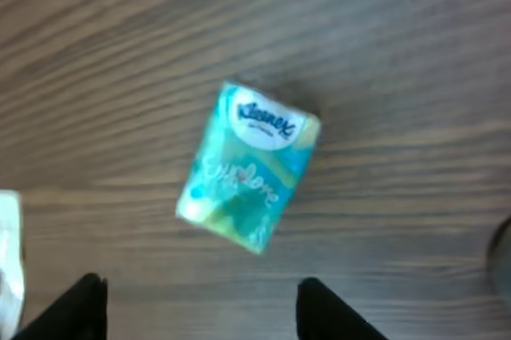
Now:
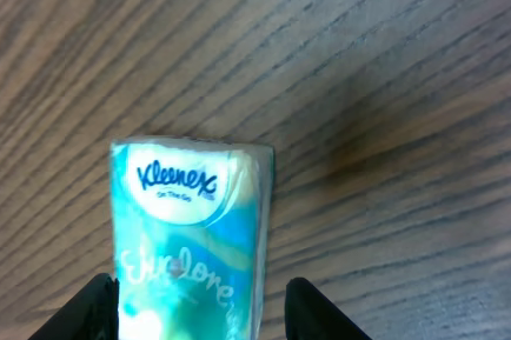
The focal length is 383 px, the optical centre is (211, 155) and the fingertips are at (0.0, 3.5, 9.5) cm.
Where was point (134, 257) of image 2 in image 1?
[215, 160]
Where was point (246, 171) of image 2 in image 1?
[315, 129]
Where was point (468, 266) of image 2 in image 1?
[405, 226]
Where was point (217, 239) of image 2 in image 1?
[279, 164]
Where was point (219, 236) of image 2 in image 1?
[281, 163]
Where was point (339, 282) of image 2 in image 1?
[328, 217]
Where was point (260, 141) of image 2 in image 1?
[318, 114]
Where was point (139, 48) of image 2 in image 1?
[252, 22]
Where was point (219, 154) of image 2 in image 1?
[300, 113]
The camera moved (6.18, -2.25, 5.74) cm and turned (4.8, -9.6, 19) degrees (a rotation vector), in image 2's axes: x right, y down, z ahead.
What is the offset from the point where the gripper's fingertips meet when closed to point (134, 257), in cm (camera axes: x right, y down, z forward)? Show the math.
Same point in image 1: (215, 160)
Lens distortion: small
Corrected for the turn = (215, 160) rotated by (-4.8, 9.6, -19) degrees = (286, 180)
Parallax in x = 286 - 134 = 152 px
Pixels from centre = 286 - 211 = 75 px
Depth = (focal length · move right - pixels from centre · move ahead) / parallax = (383 · 6.18 - 75 · 5.74) / 152 = (2366.94 - 430.5) / 152 = 1936.44 / 152 = 12.7 cm
Right of the camera = (x - centre x) · depth / focal length = (134 - 211) · 12.7 / 383 = -2.6 cm
Down from the camera = (y - centre y) · depth / focal length = (257 - 155) · 12.7 / 383 = 3.4 cm
From the fingertips = (right, down, depth) - fingertips = (-2.6, 3.4, 12.7) - (0.0, 3.5, 9.5) = (-2.6, -0.1, 3.2) cm
Between the fingers? no
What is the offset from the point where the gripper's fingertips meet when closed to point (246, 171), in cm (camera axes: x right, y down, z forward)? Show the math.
Same point in image 1: (315, 129)
Lens distortion: small
Corrected for the turn = (315, 129) rotated by (-4.8, 9.6, -19) degrees = (376, 115)
Parallax in x = 376 - 246 = 130 px
Pixels from centre = 376 - 211 = 165 px
Depth = (focal length · move right - pixels from centre · move ahead) / parallax = (383 · 6.18 - 165 · 5.74) / 130 = (2366.94 - 947.1) / 130 = 1419.84 / 130 = 10.9 cm
Right of the camera = (x - centre x) · depth / focal length = (246 - 211) · 10.9 / 383 = 1.0 cm
Down from the camera = (y - centre y) · depth / focal length = (171 - 155) · 10.9 / 383 = 0.5 cm
From the fingertips = (right, down, depth) - fingertips = (1.0, 0.5, 10.9) - (0.0, 3.5, 9.5) = (1.0, -3.0, 1.4) cm
Between the fingers? no
